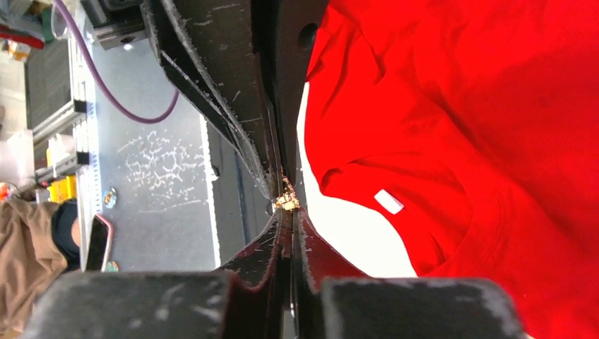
### Looking at this photo, what's the depth of pixel x=192, y=195? [mm] Digits only.
477

### How far is pixel x=573, y=29 from where the picture was taken? [mm] Digits only.
231

### i need the depth for pixel x=22, y=288
[mm] Digits only.
833

### Camera distance of pixel x=573, y=213? [mm] Digits only.
225

### Quick one: depth of pixel x=140, y=215? [mm] Digits only.
557

### Tell me if pixel x=261, y=44 is beyond 200 millimeters from the camera. Return a boolean.
False

### Would pixel x=131, y=263 be more than 1000 millimeters from the camera in this shot? Return a boolean.
False

